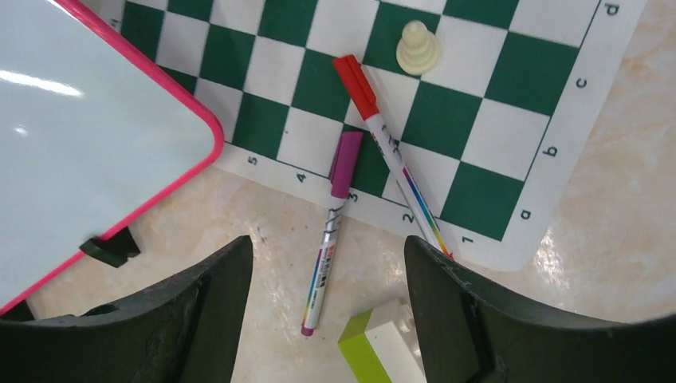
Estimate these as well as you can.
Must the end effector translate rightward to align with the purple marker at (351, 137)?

Yes.

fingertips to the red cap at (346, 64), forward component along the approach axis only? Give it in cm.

About 10.7 cm.

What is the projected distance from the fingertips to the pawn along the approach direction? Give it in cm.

About 8.4 cm.

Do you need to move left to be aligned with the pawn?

No.

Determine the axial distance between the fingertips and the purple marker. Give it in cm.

About 7.9 cm.

